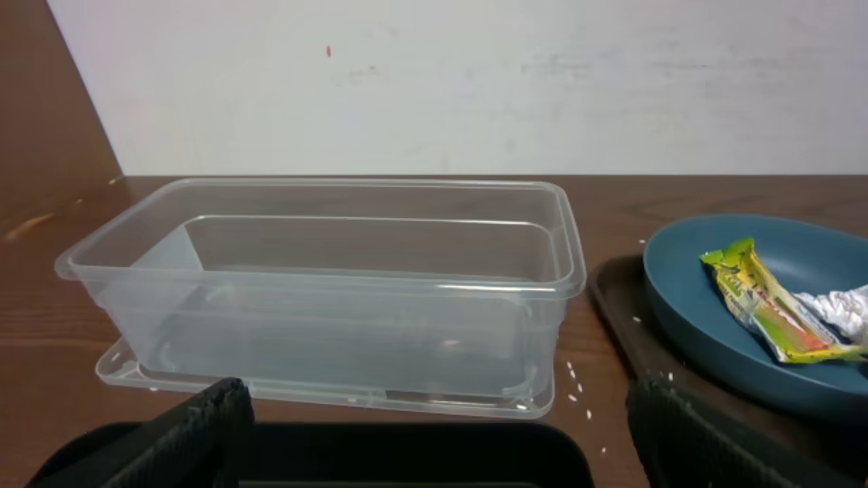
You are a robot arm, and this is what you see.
(1) Would the white tissue be in the half of this photo touching the neighbouring image if the neighbour went on the right?
(a) no
(b) yes
Solution: b
(2) To grab the white tissue, should the operator jog the gripper to the right or left, as seen in the camera image?
(a) left
(b) right
Solution: b
(3) Would you need to add to the snack wrapper's x-coordinate to reach the centre's x?
(a) no
(b) yes
Solution: a
